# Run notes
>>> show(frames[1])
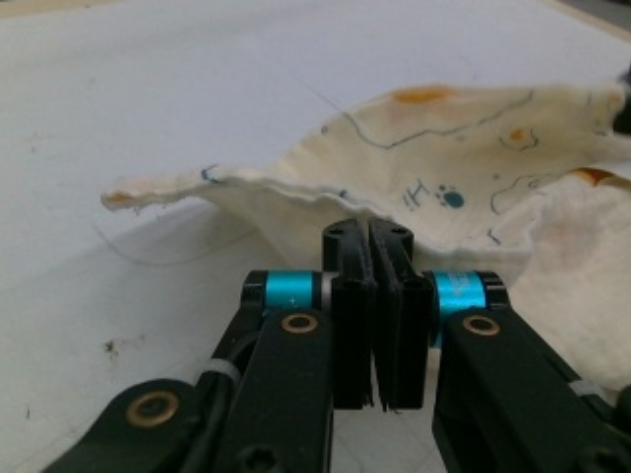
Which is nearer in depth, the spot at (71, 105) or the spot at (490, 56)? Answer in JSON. {"answer": "spot at (71, 105)"}
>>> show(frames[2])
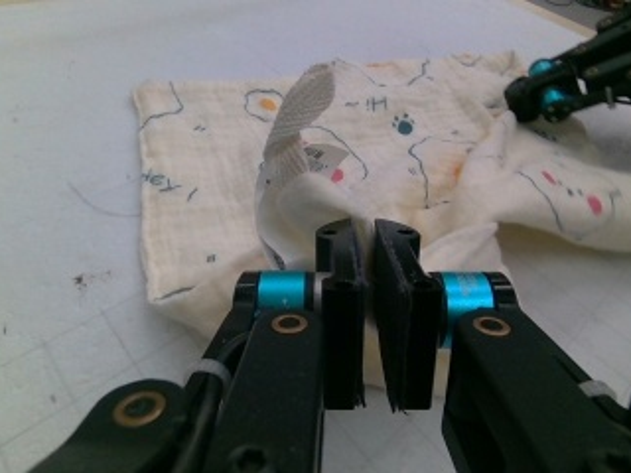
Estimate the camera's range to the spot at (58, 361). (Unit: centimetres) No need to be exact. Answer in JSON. {"answer_cm": 14}
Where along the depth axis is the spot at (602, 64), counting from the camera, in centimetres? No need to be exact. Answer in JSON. {"answer_cm": 24}
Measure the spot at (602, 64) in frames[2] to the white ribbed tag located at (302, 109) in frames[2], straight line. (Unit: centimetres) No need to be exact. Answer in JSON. {"answer_cm": 21}
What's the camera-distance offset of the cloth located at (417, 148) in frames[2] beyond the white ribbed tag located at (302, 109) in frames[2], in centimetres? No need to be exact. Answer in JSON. {"answer_cm": 10}
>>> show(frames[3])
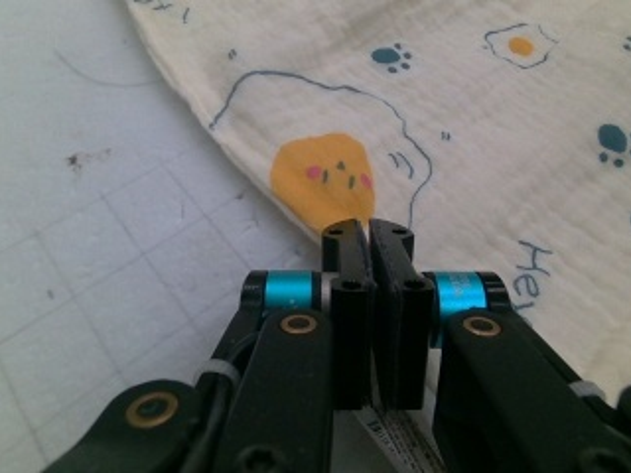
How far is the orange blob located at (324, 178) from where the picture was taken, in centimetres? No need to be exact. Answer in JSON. {"answer_cm": 13}
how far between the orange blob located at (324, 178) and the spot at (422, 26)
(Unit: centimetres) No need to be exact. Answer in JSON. {"answer_cm": 9}
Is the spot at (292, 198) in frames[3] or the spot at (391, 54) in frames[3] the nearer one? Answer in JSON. {"answer": "spot at (292, 198) in frames[3]"}
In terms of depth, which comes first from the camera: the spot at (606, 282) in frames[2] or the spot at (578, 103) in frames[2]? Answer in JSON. {"answer": "spot at (606, 282) in frames[2]"}
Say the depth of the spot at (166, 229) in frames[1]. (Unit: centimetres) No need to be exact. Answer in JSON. {"answer_cm": 17}
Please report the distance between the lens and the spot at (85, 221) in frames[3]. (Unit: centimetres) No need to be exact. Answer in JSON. {"answer_cm": 12}
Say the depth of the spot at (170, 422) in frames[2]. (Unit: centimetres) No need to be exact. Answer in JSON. {"answer_cm": 5}
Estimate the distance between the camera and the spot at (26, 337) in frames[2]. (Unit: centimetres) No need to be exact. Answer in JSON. {"answer_cm": 14}
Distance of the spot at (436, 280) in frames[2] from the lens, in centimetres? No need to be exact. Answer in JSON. {"answer_cm": 8}
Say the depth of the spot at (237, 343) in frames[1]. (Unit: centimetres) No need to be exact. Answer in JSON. {"answer_cm": 7}
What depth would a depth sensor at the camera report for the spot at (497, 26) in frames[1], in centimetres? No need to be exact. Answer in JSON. {"answer_cm": 38}
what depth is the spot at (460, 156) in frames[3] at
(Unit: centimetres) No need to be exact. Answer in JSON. {"answer_cm": 14}
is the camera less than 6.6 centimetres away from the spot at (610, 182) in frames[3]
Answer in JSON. {"answer": false}
